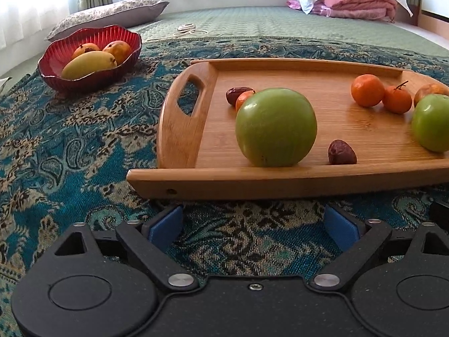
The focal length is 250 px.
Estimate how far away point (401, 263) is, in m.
0.06
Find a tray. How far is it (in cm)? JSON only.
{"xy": [223, 186], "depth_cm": 16.0}
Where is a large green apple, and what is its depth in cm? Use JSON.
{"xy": [276, 127], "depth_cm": 15.6}
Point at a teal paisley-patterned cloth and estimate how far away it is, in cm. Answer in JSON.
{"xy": [57, 145], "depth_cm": 23.0}
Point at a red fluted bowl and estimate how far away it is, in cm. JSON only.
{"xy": [91, 83], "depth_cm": 33.6}
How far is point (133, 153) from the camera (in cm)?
21.1
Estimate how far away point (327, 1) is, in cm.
113.8
